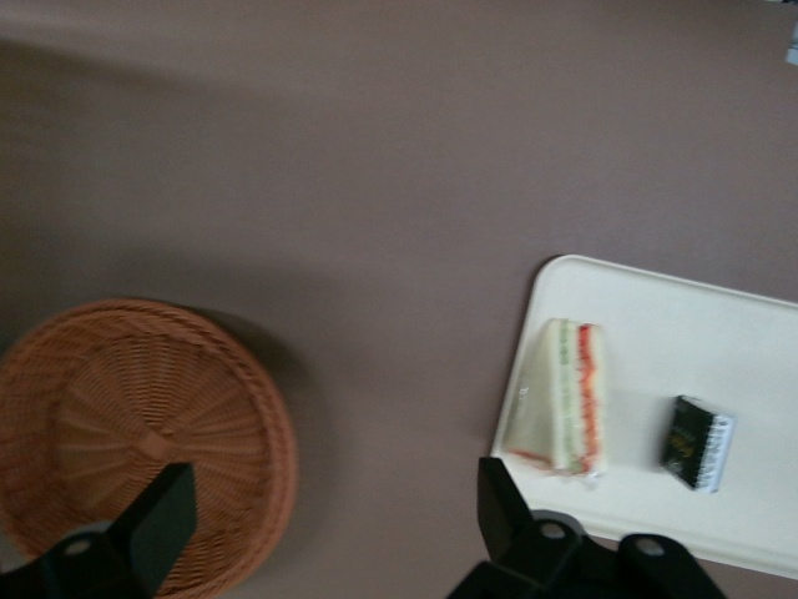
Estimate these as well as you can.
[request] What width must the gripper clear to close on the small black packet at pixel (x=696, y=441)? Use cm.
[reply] 5.7 cm.
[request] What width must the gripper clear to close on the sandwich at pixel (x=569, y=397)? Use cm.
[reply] 7.8 cm.
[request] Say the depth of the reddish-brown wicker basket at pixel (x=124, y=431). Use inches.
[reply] 18.6 in.
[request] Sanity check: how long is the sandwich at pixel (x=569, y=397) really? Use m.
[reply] 0.145 m.
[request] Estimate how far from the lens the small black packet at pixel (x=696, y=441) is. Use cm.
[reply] 43.3 cm.
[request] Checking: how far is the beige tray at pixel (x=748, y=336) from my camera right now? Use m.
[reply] 0.459 m.
